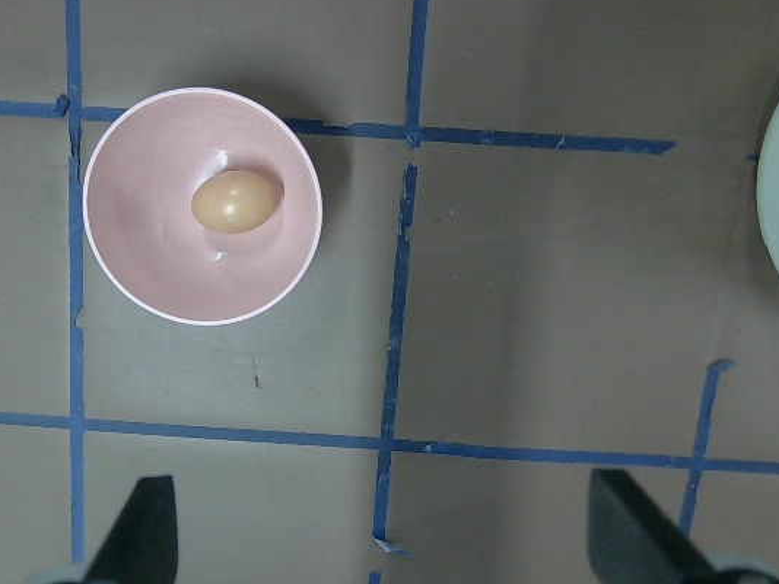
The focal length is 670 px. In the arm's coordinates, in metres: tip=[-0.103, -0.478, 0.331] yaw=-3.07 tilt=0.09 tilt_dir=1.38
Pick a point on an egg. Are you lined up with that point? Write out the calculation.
Egg: pixel (235, 202)
Going straight down, the gripper lands at: (352, 237)
Error right in the image ≈ -0.080 m
Error up in the image ≈ 0.031 m
Image right, in the arm's axes = (cos(yaw), sin(yaw)) = (cos(-3.07), sin(-3.07)) = (-0.997, -0.072)
Image up, in the arm's axes = (-sin(yaw), cos(yaw)) = (0.072, -0.997)
Move = error right * image right + error up * image up = -0.080 * (-0.997, -0.072) + 0.031 * (0.072, -0.997) = (0.082, -0.025) m
Goal = tip + move = (-0.103, -0.478) + (0.082, -0.025) = (-0.021, -0.503) m
Distance to move = sqrt(0.082^2 + (-0.025)^2) = 0.086 m
Lined up (within 0.02 m)? 0.086 >= 0.02, so no
